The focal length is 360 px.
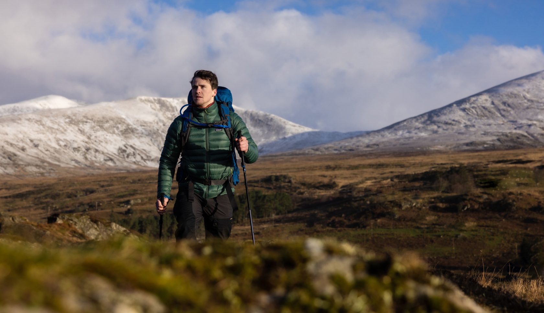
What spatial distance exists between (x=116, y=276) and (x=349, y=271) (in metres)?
1.23

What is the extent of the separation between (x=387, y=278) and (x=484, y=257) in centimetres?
2246

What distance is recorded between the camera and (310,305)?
6.07 feet

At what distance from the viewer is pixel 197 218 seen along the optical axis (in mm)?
5270

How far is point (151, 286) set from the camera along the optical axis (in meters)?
1.70

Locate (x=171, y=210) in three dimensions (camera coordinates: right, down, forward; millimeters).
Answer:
(-14663, 7885, 52156)

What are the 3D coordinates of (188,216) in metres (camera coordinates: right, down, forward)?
(-1.20, 0.86, 5.14)

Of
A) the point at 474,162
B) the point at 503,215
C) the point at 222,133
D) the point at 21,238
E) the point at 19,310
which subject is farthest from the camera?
the point at 474,162

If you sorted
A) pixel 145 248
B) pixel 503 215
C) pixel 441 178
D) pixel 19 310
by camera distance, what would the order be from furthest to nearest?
pixel 441 178 → pixel 503 215 → pixel 145 248 → pixel 19 310

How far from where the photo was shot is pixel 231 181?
18.5ft

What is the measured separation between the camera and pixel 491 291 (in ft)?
14.0

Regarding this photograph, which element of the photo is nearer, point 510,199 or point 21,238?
point 21,238

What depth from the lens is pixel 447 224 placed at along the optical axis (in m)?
28.3

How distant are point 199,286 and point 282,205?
45.5 meters

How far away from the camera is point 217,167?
5.45m

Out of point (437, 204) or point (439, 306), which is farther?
point (437, 204)

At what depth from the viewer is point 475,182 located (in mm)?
43688

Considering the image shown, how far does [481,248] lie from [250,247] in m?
24.1

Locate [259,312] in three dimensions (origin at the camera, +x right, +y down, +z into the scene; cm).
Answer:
(-6, 79, 181)

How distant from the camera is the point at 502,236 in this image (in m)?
24.4

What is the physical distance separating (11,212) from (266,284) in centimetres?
7349

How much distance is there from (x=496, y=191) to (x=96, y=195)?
71770mm

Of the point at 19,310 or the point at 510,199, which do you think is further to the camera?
the point at 510,199
